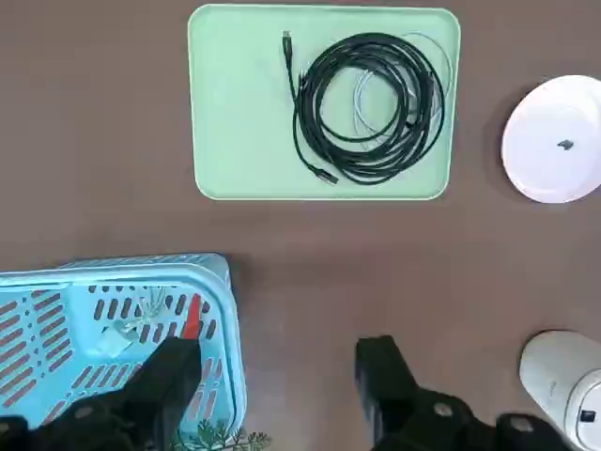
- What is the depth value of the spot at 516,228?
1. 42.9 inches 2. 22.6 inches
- 2. 22.6 inches
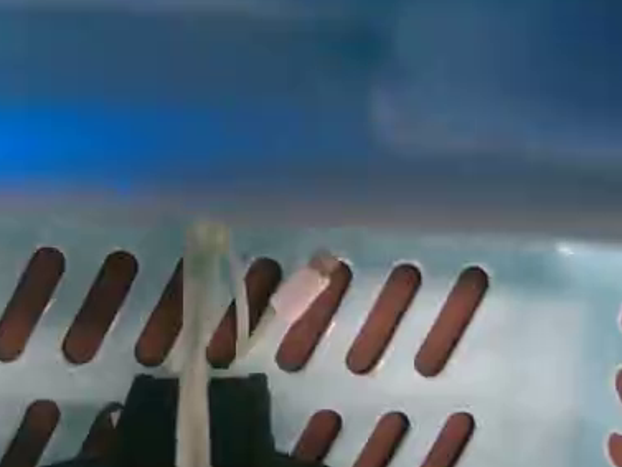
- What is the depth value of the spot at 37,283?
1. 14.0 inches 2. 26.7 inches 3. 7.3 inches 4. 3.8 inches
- 3. 7.3 inches
